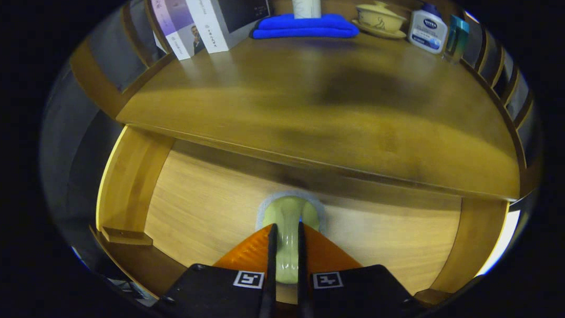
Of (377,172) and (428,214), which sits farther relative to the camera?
(428,214)

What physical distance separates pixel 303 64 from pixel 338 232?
19.9 centimetres

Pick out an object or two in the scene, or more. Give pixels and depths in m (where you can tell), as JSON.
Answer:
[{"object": "wooden drawer", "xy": [198, 210], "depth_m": 0.205}, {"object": "countertop stand leaning books", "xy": [214, 8]}, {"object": "folded blue cloth", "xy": [305, 26]}, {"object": "small white-and-blue bottle", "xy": [428, 29]}, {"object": "lidded cream cup", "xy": [378, 18]}]

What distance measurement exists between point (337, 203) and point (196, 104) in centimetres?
18.5

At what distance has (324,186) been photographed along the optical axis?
0.198m

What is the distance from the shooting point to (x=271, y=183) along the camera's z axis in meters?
0.209

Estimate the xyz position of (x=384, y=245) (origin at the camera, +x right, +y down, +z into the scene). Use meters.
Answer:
(0.120, 0.118, 0.153)

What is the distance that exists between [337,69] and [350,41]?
90 mm

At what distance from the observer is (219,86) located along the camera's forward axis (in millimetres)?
125

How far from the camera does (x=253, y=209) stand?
0.648ft

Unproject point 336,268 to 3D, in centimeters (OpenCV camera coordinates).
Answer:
(2.6, 6.3, 6.7)

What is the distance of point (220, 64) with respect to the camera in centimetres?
14.8

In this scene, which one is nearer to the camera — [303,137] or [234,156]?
[303,137]

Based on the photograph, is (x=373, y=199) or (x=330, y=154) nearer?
(x=330, y=154)

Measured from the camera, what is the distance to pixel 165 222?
201mm

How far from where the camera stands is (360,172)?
0.259 ft

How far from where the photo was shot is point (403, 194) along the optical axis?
0.175m

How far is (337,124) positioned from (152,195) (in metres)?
0.297
